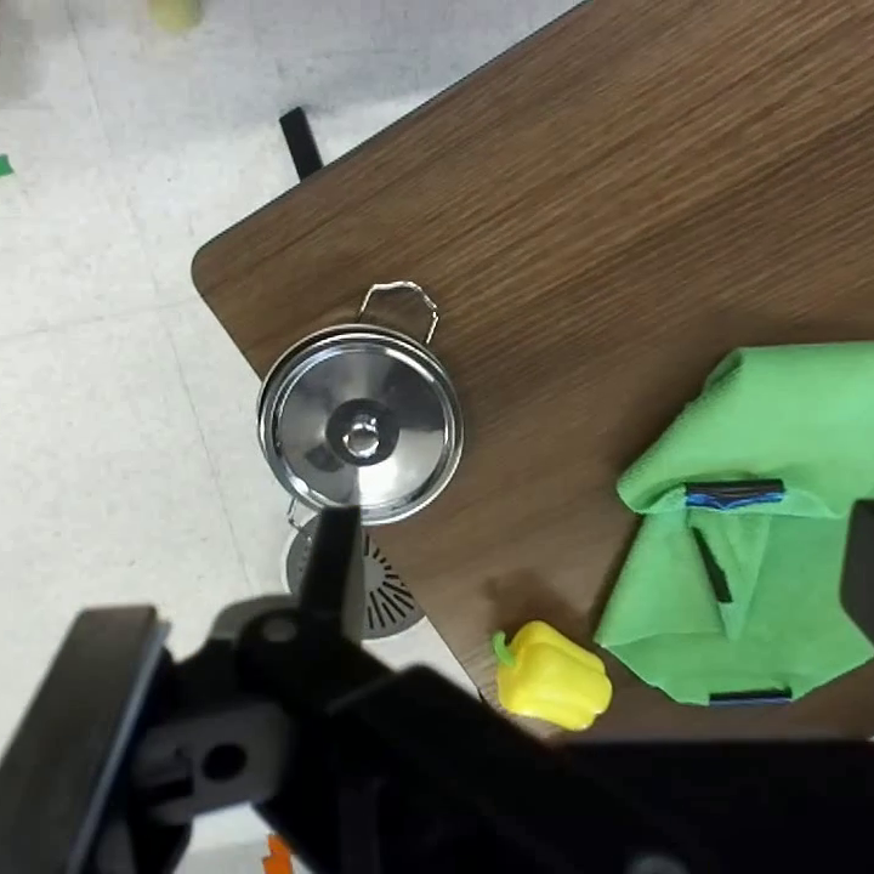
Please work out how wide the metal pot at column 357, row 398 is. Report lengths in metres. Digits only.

0.09

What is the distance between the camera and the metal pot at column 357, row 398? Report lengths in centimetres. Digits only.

41

